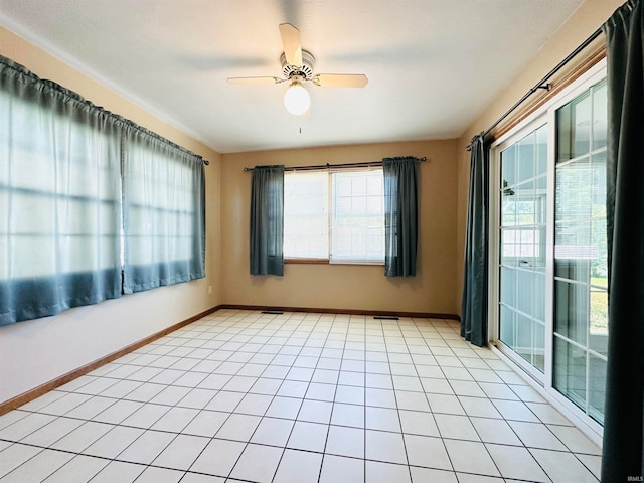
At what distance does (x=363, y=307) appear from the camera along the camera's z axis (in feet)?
13.1

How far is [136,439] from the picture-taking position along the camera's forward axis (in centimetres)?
150

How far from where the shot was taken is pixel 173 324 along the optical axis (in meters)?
3.29

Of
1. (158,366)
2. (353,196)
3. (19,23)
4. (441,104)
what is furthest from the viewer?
(353,196)

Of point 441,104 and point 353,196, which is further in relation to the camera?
point 353,196

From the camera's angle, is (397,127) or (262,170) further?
(262,170)

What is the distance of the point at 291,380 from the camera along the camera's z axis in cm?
212

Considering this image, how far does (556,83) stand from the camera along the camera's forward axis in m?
1.79

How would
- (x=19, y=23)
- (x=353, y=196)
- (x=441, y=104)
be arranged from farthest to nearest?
(x=353, y=196) > (x=441, y=104) > (x=19, y=23)

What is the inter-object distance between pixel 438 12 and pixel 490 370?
9.04 ft

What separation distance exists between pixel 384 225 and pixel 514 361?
2.13 meters

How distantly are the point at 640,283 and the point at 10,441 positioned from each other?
3.25m

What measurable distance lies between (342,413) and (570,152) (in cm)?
229

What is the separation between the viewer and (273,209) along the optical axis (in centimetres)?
413

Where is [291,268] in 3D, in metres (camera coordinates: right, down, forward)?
(-0.49, 0.43, 4.20)

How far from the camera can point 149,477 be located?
4.11 ft

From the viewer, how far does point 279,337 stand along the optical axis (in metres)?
3.09

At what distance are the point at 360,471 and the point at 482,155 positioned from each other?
293 cm

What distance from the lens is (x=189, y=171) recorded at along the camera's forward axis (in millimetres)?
3529

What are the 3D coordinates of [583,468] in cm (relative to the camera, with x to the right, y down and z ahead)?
(131, 114, 131)

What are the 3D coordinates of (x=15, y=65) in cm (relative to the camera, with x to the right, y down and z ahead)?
(-202, -116, 172)

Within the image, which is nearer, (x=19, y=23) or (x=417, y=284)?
(x=19, y=23)

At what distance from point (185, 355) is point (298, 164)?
2985 millimetres
